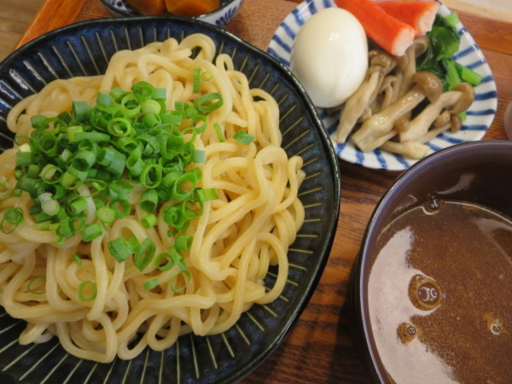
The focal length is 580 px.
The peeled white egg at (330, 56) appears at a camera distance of 29.9 cm.
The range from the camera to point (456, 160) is 22.2 cm.
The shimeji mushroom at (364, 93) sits 30.3 cm from the camera.
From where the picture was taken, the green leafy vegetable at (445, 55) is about 32.4 cm away.
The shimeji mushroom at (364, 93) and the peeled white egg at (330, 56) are 2.6 cm apart.
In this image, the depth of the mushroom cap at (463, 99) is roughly 31.0 cm.
